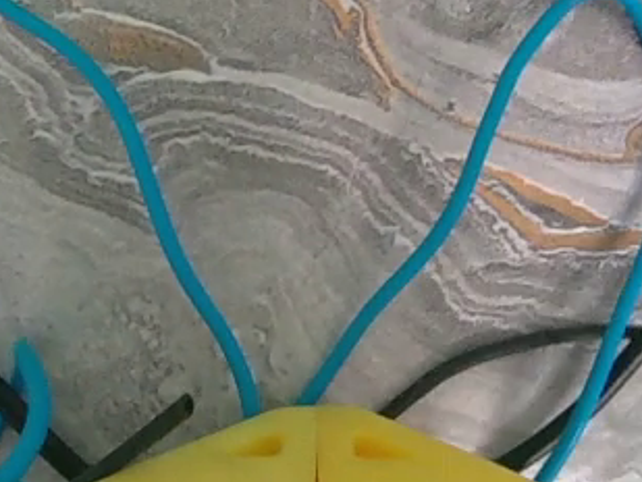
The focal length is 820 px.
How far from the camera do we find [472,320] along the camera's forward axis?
10.0cm

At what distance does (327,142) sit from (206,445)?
0.035m

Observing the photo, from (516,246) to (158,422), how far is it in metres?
0.047

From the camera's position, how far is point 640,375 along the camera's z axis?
0.105 m

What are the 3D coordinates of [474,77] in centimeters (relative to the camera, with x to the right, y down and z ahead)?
(1.8, -1.9, 9.6)

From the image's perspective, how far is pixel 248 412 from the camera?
0.096 m

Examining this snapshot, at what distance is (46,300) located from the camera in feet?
0.297

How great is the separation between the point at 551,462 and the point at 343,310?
3.2cm

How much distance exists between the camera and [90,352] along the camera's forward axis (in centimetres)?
9.2

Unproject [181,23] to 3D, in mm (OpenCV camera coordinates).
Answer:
(-16, -24, 89)

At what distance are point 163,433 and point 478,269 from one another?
0.041 meters

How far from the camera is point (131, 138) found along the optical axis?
0.090 meters

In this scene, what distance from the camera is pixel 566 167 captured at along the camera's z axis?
0.100 metres

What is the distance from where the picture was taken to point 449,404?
0.101 m

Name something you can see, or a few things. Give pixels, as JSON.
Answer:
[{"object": "blue cable", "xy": [127, 136]}]
